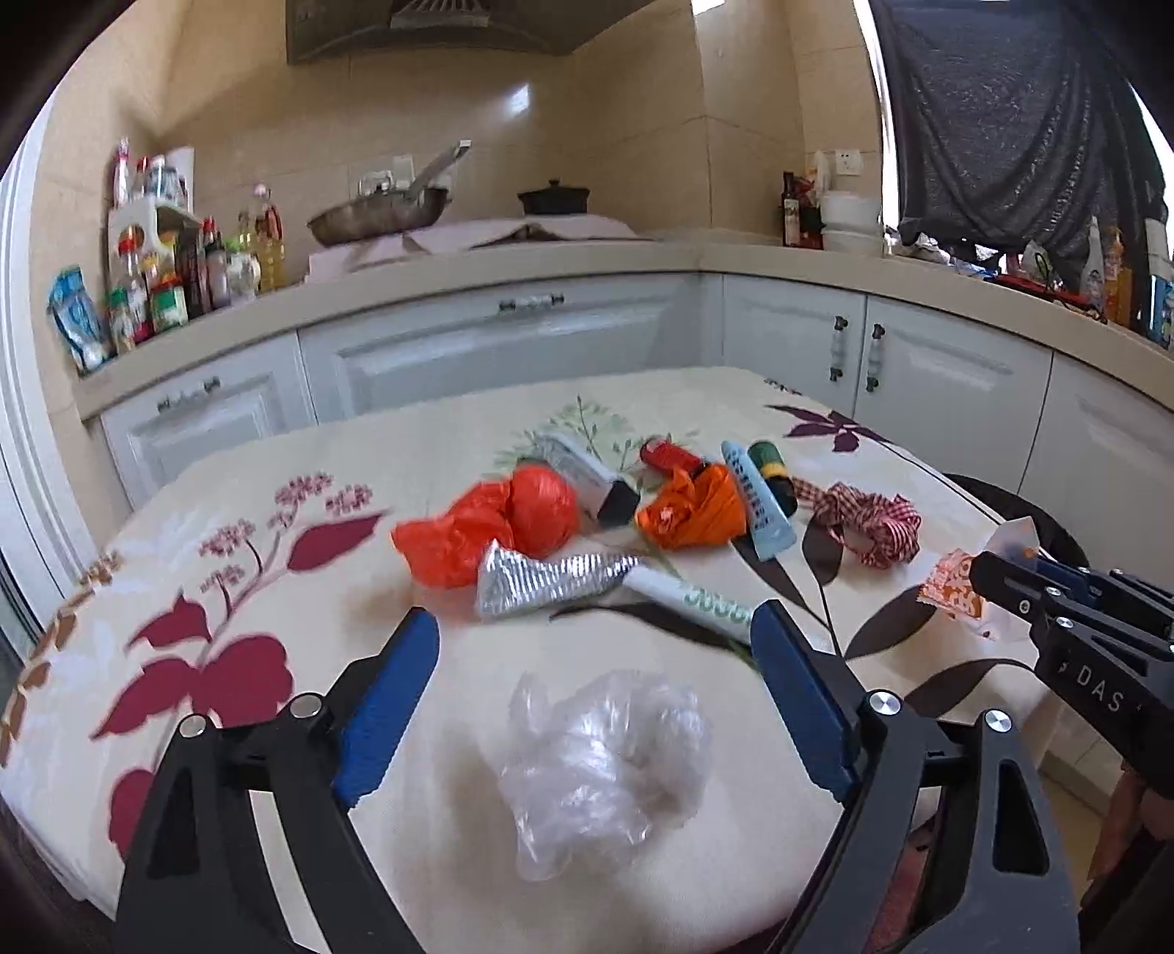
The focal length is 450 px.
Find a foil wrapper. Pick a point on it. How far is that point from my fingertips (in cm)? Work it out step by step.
Where the fingertips would meet: pixel (593, 610), depth ≈ 13.1 cm
Foil wrapper: pixel (511, 581), depth ≈ 19.2 cm
Ahead = object depth − fingertip depth = 19.2 − 13.1 = 6.1 cm
Right of the fingertips ≈ -3.6 cm
Down from the fingertips ≈ 0.4 cm
Total distance = √(ahead² + right² + down²) = √(6.1² + (-3.6)² + 0.4²) = 7.1 cm
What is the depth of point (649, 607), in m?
0.20
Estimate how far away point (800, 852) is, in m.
0.09
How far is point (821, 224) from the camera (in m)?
0.93
